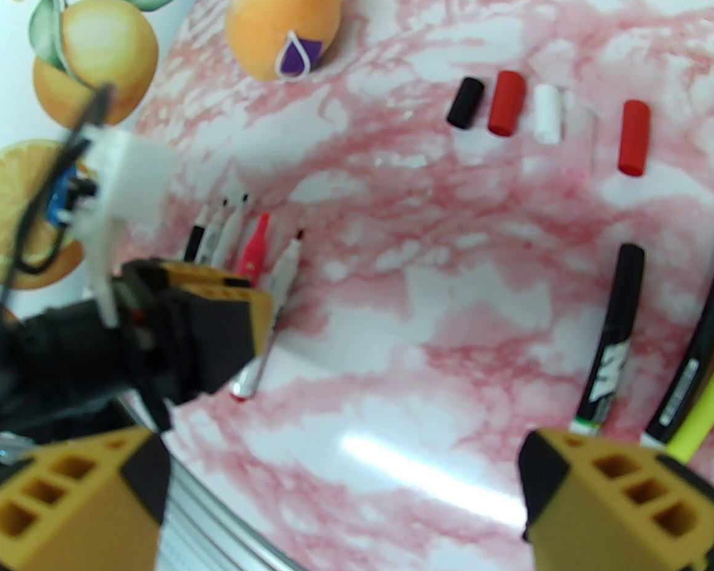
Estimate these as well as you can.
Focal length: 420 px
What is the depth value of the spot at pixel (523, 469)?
Approximately 9.4 cm

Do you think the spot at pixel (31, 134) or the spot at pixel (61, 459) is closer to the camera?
The spot at pixel (61, 459)

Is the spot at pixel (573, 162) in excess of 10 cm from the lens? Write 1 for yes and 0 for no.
1

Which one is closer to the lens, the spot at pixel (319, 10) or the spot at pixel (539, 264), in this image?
The spot at pixel (539, 264)

